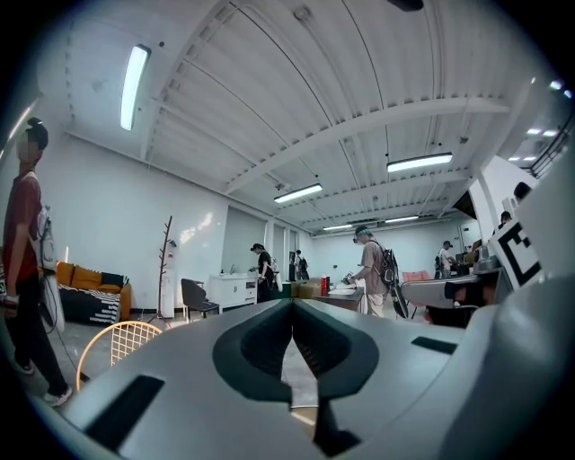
closest between the point at <164, 243> and the point at <365, 127>: the point at <365, 127>
camera depth of the point at <200, 280>: 2.56 metres
nearest to cam (the point at <371, 287>|the point at <225, 180>): the point at <371, 287>
farther item, the point at <311, 290> vs the point at <210, 213>: the point at <311, 290>
range the point at <164, 243> to the point at <200, 280>: 1.19 metres
direct distance the point at <225, 180>–the point at <311, 290>: 3.83 metres
